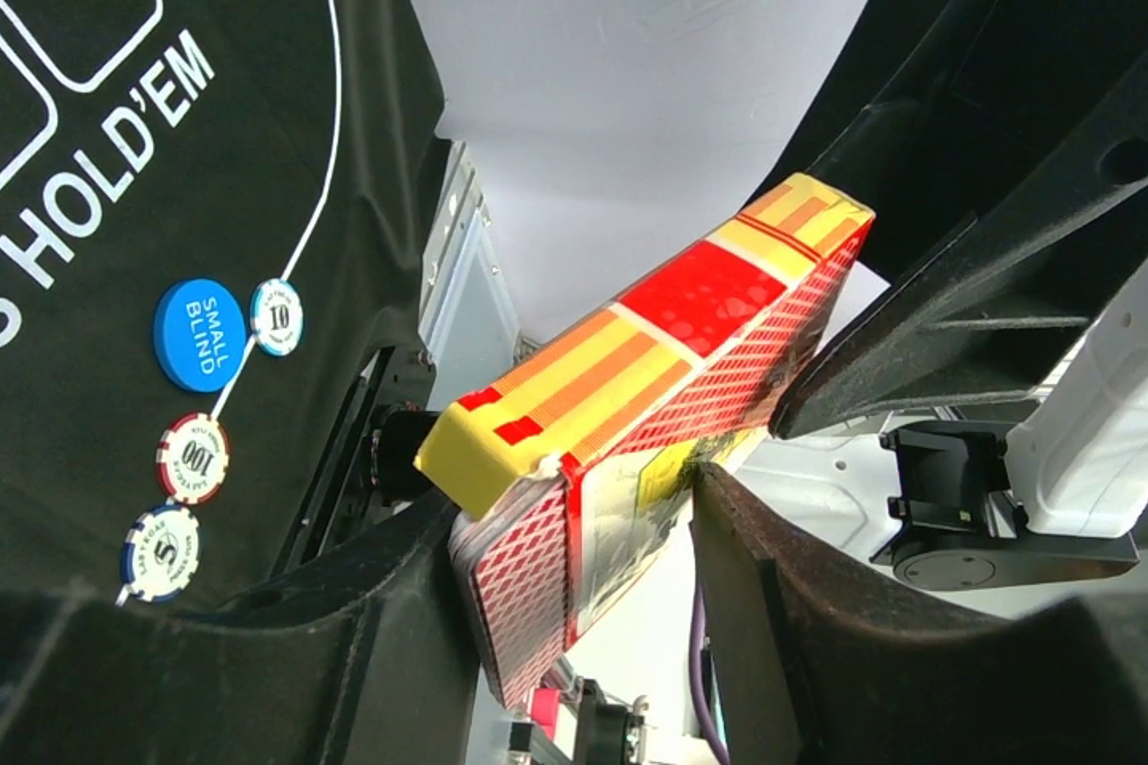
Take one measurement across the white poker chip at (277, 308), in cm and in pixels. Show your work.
Physical span ≈ 4.0 cm
Endpoints: (277, 279), (277, 356)
Apparent span = 356 − 279 = 77 px
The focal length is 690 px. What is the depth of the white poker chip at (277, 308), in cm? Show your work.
Distance = focal length × physical span / apparent span = 690 × 4.0 / 77 = 35.8 cm
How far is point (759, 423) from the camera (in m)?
0.158
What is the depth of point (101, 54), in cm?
25.6
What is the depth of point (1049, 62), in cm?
15.3
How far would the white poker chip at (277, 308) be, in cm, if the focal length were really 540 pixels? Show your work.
Distance = focal length × physical span / apparent span = 540 × 4.0 / 77 = 28.1 cm
